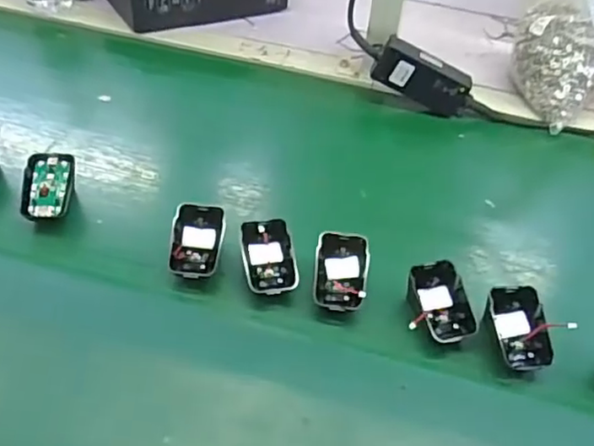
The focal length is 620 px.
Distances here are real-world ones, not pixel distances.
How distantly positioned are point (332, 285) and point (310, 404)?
0.352 ft

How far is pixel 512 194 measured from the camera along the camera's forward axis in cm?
81.0

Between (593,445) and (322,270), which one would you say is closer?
(593,445)

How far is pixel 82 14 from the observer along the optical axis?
34.74 inches

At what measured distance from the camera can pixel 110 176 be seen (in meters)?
0.644

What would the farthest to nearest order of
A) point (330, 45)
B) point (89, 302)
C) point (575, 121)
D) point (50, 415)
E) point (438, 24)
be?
point (438, 24) → point (330, 45) → point (575, 121) → point (89, 302) → point (50, 415)

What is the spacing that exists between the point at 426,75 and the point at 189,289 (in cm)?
39.5

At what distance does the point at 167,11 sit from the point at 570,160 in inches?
22.72

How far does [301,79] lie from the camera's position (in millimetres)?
851

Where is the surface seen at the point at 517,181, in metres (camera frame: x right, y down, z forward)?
(0.289, -0.055, 0.810)

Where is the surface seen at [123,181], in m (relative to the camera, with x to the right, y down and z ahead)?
(-0.180, -0.043, 0.640)

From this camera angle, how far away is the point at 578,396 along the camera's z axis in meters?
0.504

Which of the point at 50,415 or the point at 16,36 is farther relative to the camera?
the point at 16,36

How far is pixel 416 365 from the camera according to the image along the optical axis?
0.513 metres

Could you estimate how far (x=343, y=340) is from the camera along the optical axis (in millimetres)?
532

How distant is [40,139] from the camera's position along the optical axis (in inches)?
26.56

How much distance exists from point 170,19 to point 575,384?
672 mm

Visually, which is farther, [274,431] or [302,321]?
[302,321]

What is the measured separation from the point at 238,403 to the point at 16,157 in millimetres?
373

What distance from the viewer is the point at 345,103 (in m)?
0.827

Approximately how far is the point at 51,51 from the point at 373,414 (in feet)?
2.378

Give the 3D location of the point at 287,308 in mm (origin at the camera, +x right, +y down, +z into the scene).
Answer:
(-9, 77, 554)

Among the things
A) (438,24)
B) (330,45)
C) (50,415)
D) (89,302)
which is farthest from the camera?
(438,24)
